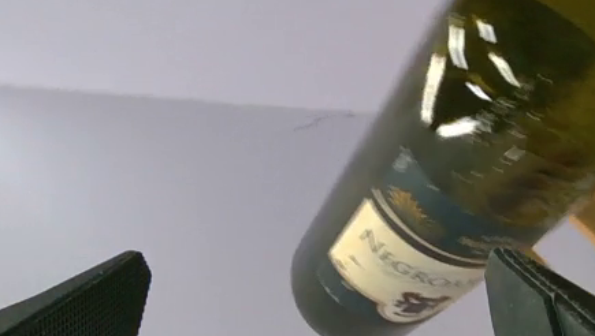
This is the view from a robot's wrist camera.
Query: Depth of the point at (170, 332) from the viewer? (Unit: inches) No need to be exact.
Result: 27 inches.
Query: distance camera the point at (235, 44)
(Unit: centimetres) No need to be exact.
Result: Somewhere near 76 centimetres.
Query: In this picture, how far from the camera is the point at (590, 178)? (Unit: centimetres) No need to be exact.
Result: Around 17 centimetres.
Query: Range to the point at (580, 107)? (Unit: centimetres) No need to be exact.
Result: 15 centimetres, roughly.
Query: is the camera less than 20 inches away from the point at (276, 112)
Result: Nope.
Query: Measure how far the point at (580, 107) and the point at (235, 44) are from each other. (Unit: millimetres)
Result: About 638 millimetres, straight-line.
